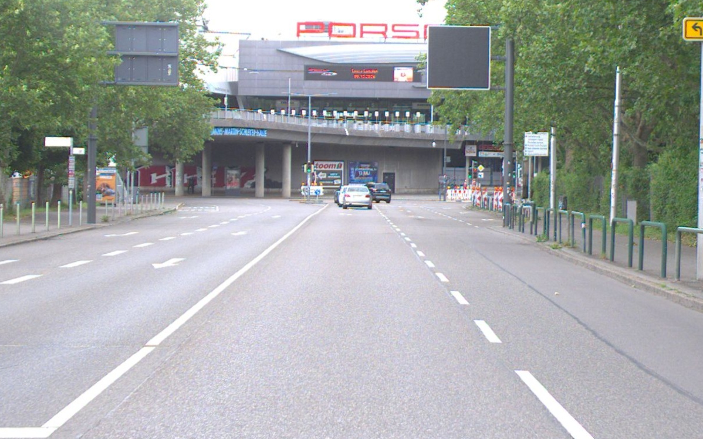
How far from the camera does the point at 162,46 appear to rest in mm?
76888

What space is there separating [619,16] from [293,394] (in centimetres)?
3669

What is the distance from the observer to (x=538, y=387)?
15.4m

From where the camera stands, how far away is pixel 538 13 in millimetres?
74522

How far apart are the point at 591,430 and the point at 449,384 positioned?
2.96m

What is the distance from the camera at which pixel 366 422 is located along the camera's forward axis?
12.8m

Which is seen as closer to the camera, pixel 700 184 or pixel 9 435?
pixel 9 435

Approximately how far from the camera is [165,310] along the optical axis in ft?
77.5

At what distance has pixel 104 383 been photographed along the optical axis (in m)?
15.3

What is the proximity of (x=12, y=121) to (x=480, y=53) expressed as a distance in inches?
709

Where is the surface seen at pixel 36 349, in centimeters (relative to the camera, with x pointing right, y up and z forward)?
(-286, -117, 1831)

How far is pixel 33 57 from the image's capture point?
76.2 m

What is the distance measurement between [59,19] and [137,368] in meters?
53.8

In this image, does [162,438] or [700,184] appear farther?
[700,184]

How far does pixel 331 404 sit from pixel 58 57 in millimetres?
58823

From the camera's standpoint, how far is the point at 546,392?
49.4 ft

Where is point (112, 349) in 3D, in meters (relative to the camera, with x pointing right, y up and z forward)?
(-2.16, -1.17, 18.24)

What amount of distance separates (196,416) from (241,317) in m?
9.55

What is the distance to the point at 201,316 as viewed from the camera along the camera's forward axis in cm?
2260

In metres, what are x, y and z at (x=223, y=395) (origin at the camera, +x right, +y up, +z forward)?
(-0.91, -1.25, 14.41)
